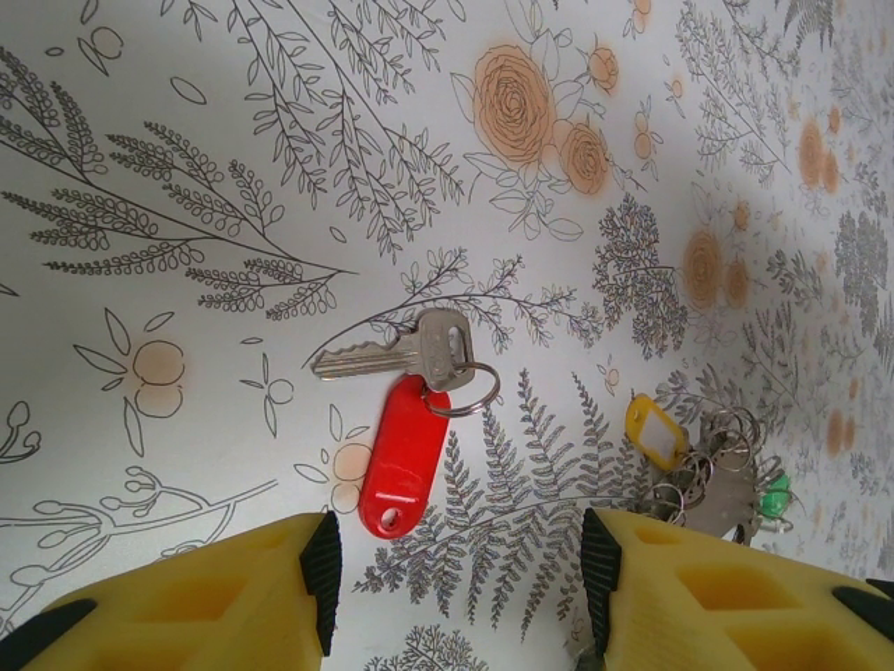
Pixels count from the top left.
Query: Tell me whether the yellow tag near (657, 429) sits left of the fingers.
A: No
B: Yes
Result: A: No
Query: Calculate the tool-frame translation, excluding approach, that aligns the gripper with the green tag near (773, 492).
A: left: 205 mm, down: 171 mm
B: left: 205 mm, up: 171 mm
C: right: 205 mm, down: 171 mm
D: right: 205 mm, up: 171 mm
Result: C: right: 205 mm, down: 171 mm
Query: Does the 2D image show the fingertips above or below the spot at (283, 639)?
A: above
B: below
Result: A: above
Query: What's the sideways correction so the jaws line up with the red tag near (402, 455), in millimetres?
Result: Left: 16 mm
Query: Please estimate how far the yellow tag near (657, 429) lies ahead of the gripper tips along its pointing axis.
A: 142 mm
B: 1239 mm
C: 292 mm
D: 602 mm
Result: A: 142 mm
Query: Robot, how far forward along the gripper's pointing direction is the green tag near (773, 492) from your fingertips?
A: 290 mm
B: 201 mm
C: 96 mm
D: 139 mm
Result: B: 201 mm
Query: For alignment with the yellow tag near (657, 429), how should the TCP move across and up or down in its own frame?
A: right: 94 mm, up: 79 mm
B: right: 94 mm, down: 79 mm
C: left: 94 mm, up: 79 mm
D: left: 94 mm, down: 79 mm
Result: B: right: 94 mm, down: 79 mm
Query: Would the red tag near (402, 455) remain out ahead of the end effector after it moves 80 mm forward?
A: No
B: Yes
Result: A: No
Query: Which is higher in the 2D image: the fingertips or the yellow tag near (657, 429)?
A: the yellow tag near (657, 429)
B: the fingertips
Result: A: the yellow tag near (657, 429)
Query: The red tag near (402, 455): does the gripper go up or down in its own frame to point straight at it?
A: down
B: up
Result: A: down
